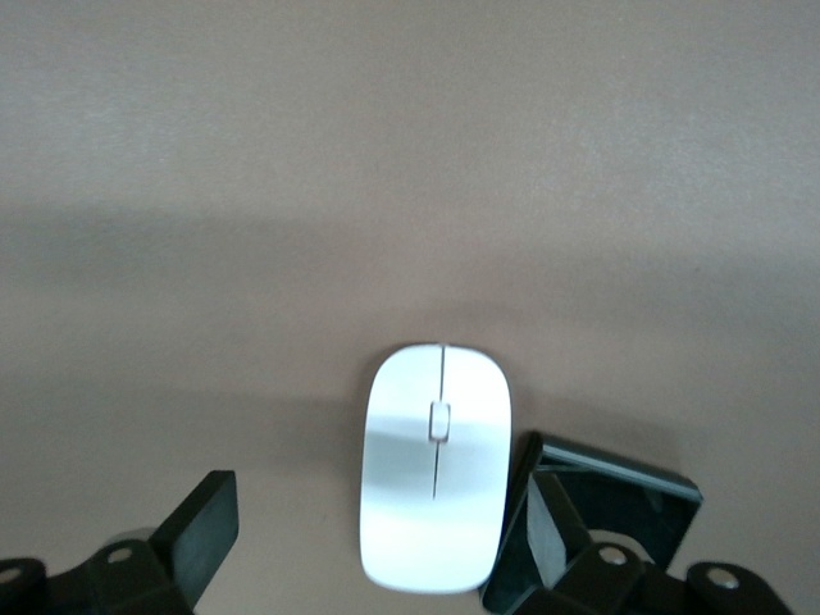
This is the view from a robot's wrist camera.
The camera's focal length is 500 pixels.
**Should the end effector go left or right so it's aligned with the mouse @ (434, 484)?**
right

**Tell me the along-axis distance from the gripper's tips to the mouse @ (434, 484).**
0.025 m

